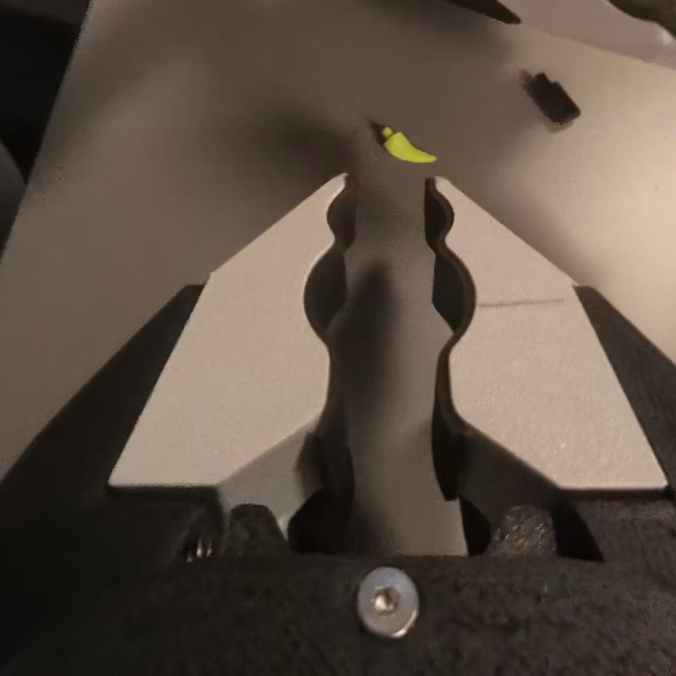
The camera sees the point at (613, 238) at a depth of 6 in.
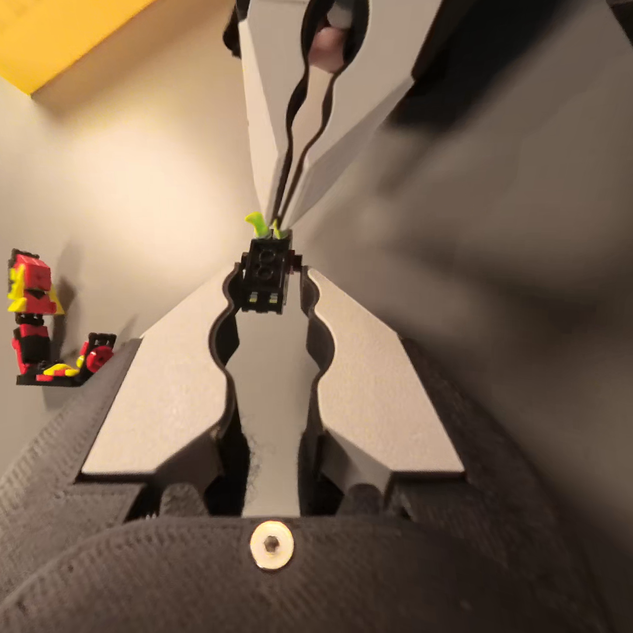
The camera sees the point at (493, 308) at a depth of 6 in.
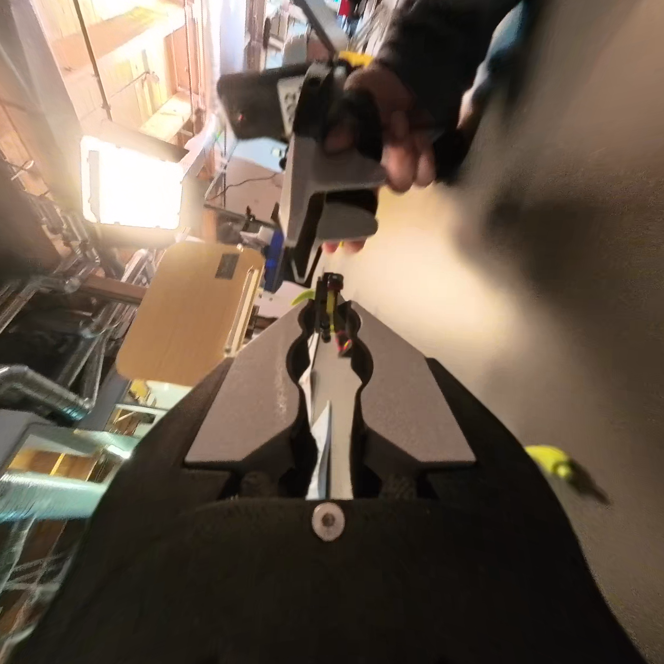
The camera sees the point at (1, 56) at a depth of 65 in.
